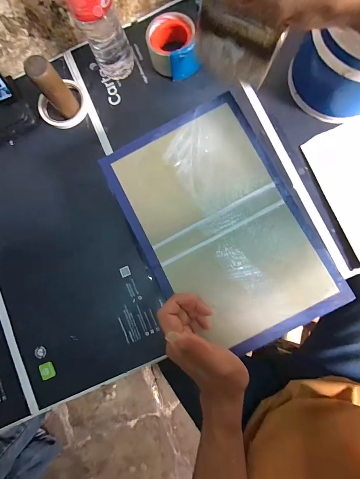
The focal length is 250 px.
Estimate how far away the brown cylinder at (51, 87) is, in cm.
43.5
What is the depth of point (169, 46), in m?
0.428
